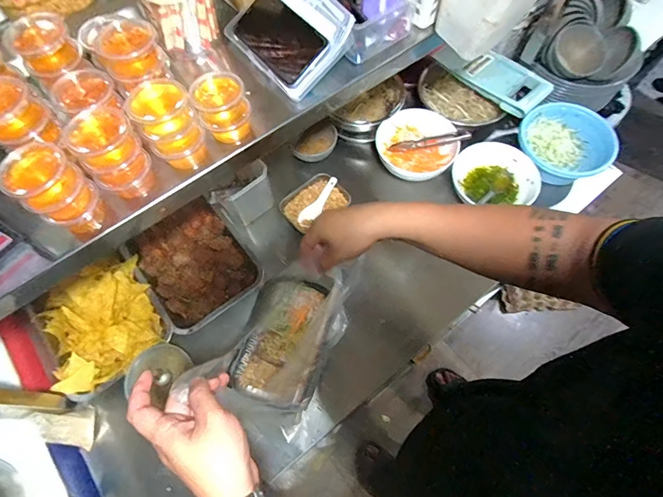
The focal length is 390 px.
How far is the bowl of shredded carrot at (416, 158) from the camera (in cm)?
86.1
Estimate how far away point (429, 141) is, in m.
0.841
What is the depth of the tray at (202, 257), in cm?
79.4
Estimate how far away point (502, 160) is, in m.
0.809
